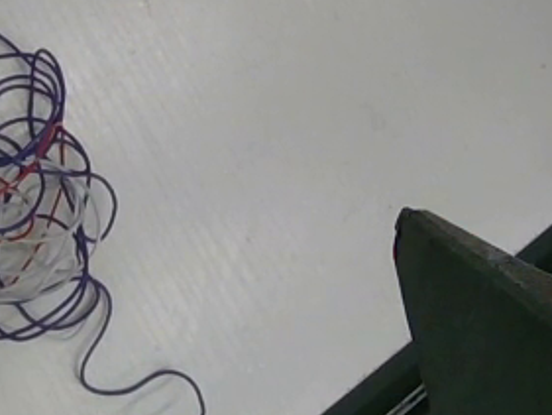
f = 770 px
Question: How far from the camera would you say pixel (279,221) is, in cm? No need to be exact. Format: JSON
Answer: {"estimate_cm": 39}

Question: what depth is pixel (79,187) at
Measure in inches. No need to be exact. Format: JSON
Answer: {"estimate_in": 14}

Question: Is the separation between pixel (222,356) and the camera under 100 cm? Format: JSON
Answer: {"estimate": true}

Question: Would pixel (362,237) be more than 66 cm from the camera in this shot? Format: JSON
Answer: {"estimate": false}

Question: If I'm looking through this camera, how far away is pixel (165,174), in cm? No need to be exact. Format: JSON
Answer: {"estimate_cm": 36}

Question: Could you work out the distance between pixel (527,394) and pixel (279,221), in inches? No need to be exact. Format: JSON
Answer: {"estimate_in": 12}

